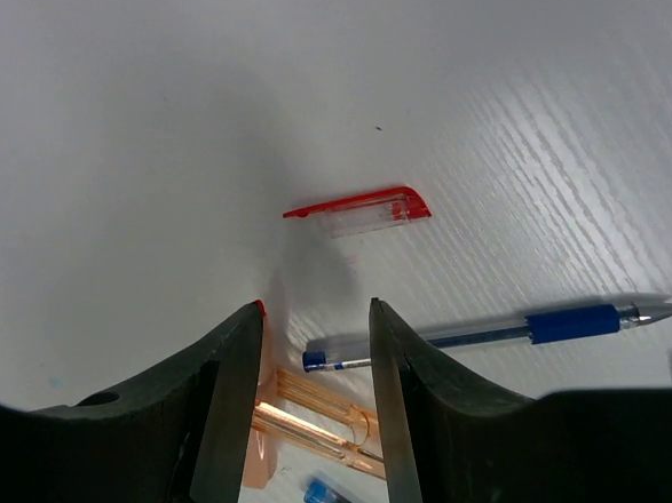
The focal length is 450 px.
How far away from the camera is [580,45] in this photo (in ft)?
0.464

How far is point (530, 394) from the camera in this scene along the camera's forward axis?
0.567ft

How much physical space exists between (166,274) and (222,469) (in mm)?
101

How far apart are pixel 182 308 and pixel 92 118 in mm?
78

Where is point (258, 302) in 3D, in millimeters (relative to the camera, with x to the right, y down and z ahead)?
(-27, 18, 157)

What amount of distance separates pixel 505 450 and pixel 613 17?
151mm

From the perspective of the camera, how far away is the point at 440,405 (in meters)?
0.066

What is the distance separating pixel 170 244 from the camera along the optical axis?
171 mm

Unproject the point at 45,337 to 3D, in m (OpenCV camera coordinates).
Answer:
(-0.122, 0.036, 0.187)

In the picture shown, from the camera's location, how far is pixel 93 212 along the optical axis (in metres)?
0.171

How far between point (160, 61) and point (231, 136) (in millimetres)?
35

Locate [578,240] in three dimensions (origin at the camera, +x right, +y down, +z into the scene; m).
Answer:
(0.084, -0.004, 0.157)

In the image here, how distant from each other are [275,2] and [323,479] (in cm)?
18.5

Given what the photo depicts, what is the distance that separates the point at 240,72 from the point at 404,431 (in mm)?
129

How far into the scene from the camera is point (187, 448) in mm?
69

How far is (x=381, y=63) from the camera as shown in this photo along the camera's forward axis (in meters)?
0.148

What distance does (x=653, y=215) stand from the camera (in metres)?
0.152

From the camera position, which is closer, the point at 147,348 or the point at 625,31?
the point at 625,31

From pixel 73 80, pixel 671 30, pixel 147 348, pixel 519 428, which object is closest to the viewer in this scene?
pixel 519 428

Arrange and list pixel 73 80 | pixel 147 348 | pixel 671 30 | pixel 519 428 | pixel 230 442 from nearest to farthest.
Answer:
pixel 519 428, pixel 230 442, pixel 671 30, pixel 73 80, pixel 147 348

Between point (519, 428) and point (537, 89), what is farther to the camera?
point (537, 89)

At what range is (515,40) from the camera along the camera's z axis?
0.468 ft

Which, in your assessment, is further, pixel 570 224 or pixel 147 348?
pixel 147 348
